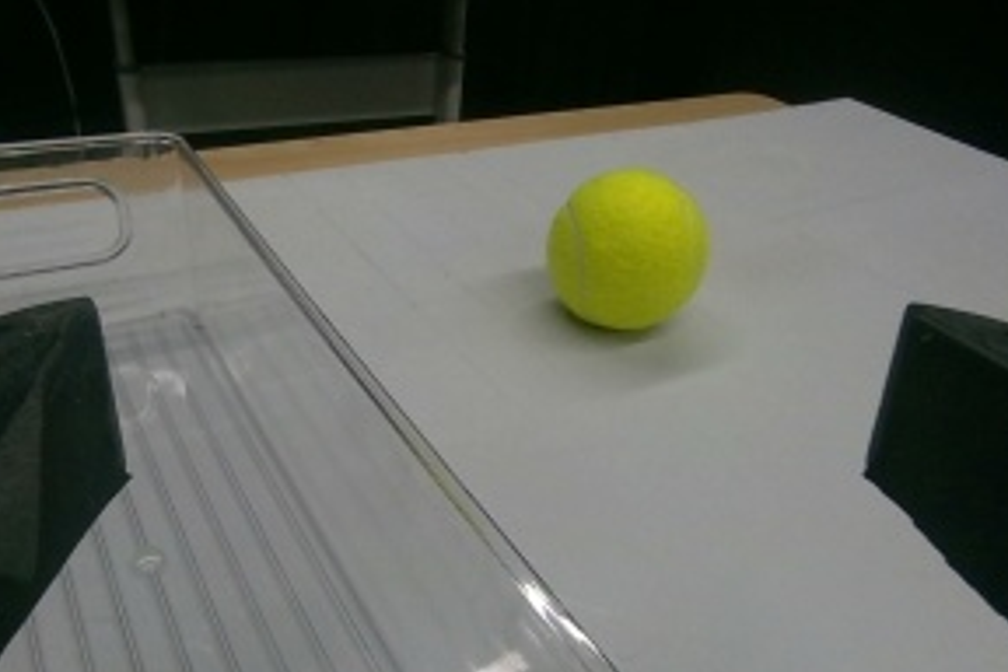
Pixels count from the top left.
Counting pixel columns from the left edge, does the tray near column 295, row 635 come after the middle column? No.
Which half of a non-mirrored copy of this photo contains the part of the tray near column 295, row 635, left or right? Left.
